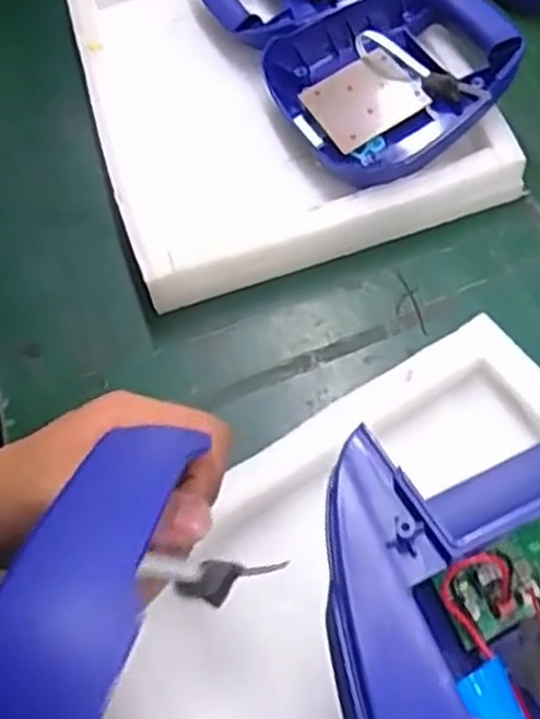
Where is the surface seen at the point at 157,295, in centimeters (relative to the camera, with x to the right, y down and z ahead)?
(-7.4, -4.6, 55.2)

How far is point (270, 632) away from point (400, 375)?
6.06 inches

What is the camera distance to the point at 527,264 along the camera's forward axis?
1.817ft

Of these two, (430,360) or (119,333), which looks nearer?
(430,360)

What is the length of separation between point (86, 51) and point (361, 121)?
0.25 metres

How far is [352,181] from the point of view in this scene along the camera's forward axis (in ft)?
1.81

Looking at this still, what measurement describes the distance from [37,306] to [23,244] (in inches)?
2.57

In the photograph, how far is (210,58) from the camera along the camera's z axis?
0.68 meters

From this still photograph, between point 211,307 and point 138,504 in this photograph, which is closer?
point 138,504

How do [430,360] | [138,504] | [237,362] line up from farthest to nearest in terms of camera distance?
[237,362] → [430,360] → [138,504]

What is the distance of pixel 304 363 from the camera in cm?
54.2

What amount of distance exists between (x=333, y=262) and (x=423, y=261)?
6.6 centimetres

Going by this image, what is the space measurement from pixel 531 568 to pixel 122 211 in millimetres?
385

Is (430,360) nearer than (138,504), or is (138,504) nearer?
(138,504)

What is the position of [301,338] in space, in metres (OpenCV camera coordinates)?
(0.023, -0.017, 0.548)

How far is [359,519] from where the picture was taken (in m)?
0.26

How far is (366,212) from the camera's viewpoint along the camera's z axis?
54.1cm

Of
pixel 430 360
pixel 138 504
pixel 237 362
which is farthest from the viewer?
pixel 237 362

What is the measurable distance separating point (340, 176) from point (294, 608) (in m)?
0.28

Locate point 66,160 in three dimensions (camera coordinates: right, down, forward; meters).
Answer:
(-0.165, -0.166, 0.658)

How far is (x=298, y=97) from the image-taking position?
60.2cm

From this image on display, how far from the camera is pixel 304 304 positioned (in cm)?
55.9

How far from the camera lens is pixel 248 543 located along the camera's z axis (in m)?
0.46
